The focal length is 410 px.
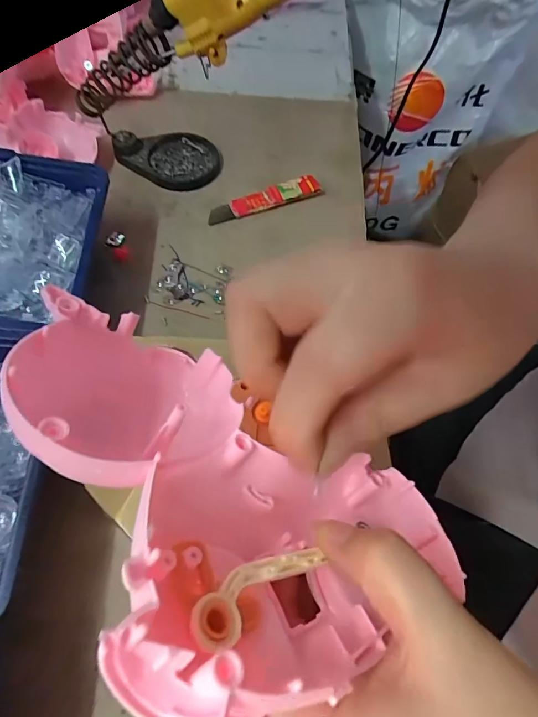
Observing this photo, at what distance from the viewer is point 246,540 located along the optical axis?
13.6 cm

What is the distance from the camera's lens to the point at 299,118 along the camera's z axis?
43.6 cm

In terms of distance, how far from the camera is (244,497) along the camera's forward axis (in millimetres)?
139

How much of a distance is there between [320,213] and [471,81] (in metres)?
0.55

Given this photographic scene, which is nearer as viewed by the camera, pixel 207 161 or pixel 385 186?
pixel 207 161

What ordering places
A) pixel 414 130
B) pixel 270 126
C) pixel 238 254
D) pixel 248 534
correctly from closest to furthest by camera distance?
pixel 248 534 < pixel 238 254 < pixel 270 126 < pixel 414 130

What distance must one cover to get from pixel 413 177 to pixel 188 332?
0.63 metres

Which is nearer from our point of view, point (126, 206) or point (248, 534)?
point (248, 534)

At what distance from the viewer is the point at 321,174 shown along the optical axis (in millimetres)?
390

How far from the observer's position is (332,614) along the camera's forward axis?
135 millimetres

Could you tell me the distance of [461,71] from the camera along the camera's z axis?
65.6 cm

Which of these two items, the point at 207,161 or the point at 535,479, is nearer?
the point at 535,479

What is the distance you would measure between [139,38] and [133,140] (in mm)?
88

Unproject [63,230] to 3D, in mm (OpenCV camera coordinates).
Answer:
(-138, -85, 274)

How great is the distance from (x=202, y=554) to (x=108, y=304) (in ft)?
0.78

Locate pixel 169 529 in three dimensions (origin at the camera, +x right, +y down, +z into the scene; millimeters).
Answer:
(-31, 53, 127)

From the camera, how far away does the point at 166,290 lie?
0.32 m

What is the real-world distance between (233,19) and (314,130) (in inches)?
7.05

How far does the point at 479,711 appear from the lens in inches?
3.90

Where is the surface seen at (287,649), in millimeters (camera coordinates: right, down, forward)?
(5, 79, 111)

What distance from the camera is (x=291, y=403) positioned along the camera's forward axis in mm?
113

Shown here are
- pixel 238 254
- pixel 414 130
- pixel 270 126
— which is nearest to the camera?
pixel 238 254

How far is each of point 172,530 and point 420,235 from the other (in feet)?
2.73
